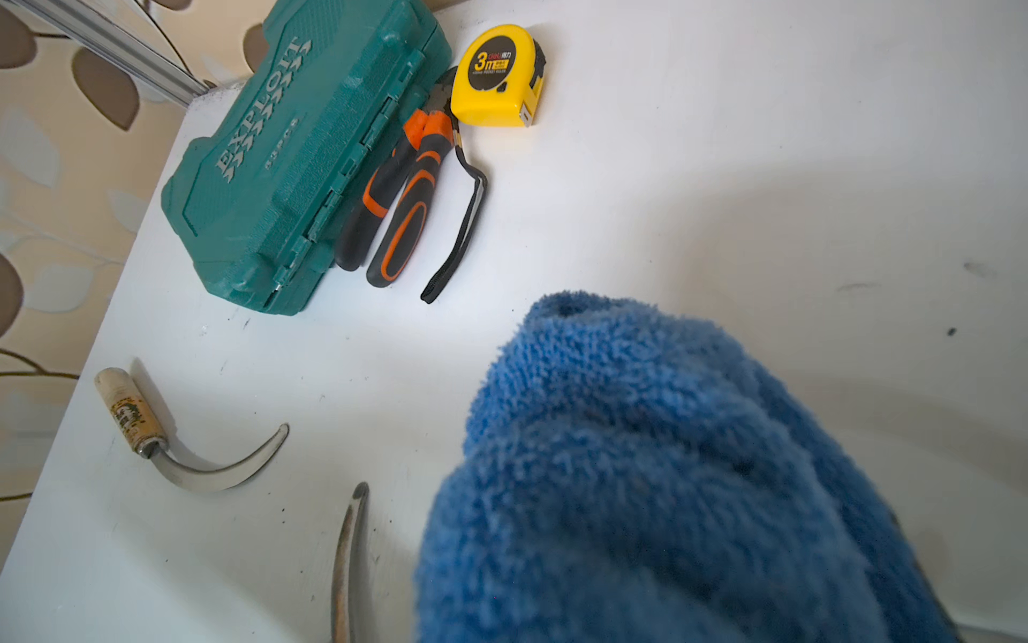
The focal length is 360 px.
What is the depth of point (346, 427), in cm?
23.9
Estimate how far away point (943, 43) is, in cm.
15.3
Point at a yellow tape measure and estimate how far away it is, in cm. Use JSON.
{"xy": [498, 83], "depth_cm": 22.1}
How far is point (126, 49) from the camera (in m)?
0.47
